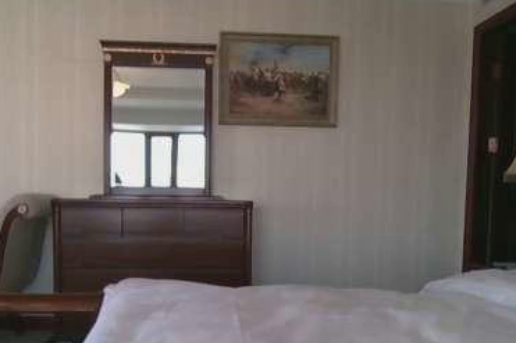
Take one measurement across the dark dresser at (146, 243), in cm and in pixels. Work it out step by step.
Actual size ≈ 111.6 cm
Endpoints: (54, 243), (251, 243)
Size in pixels = 251 - 54 = 197 px
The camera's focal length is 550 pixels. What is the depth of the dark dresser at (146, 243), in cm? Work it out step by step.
Distance from the camera = focal length * actual size / size in pixels = 550 * 111.6 / 197 = 311.6 cm
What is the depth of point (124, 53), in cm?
345.1
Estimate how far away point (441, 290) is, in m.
1.900
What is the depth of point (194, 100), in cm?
354.9
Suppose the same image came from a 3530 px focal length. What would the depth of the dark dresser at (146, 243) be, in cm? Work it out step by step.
Distance from the camera = focal length * actual size / size in pixels = 3530 * 111.6 / 197 = 1999.7 cm
